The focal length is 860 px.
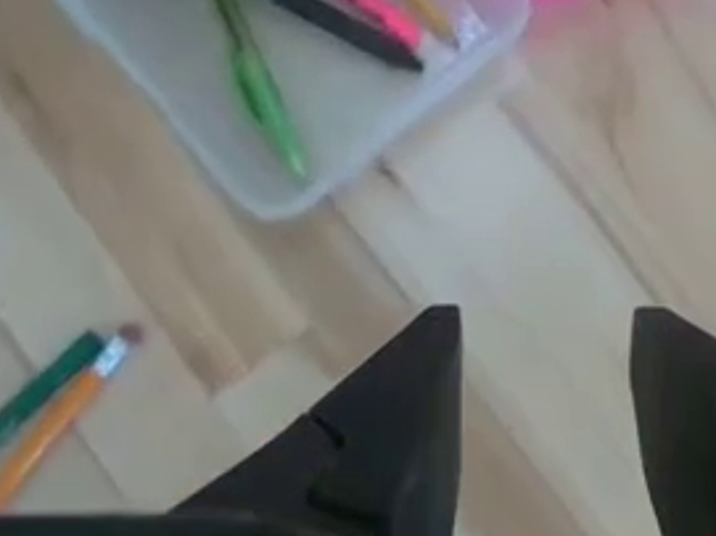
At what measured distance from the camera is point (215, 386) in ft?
1.081

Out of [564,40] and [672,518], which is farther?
[564,40]

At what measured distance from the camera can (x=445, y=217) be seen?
1.097ft

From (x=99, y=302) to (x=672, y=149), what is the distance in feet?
0.756

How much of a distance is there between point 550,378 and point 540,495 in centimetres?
4.3

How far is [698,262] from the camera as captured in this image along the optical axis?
0.331m

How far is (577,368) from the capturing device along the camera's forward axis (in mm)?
328

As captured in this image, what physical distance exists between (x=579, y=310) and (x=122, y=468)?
17.8 cm

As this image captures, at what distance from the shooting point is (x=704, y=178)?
33.4cm

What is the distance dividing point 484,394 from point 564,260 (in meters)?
0.061

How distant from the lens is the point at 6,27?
344mm

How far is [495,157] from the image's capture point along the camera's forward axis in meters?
0.336

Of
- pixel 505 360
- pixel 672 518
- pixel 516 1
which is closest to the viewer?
pixel 672 518

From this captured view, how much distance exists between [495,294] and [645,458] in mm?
235

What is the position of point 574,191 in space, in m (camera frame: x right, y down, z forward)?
(0.087, -0.030, 0.335)

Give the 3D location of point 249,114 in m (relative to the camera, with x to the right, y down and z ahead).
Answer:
(-0.041, -0.059, 0.335)

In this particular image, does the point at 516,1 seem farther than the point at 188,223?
No

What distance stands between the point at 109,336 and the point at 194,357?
3.2 centimetres

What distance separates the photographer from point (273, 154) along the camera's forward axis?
0.333 meters

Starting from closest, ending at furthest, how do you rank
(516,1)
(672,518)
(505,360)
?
1. (672,518)
2. (516,1)
3. (505,360)

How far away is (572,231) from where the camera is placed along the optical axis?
333mm

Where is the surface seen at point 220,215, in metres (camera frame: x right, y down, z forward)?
(-0.051, -0.021, 0.336)
